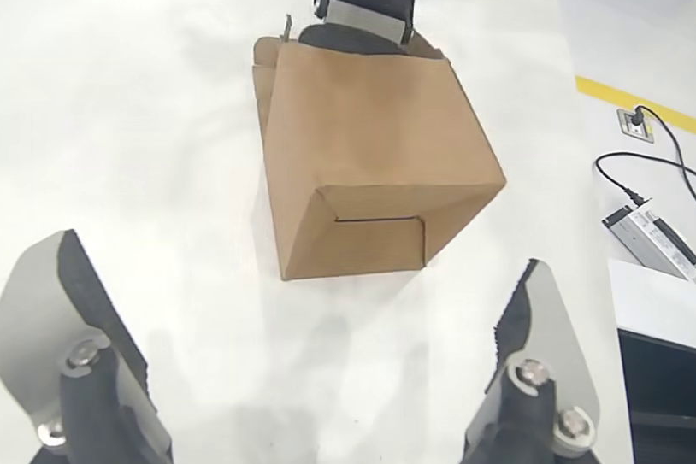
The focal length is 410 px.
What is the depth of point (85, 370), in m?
0.072
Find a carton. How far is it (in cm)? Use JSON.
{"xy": [373, 144], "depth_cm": 16.1}
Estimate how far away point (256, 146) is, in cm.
24.9
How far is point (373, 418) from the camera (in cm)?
18.3
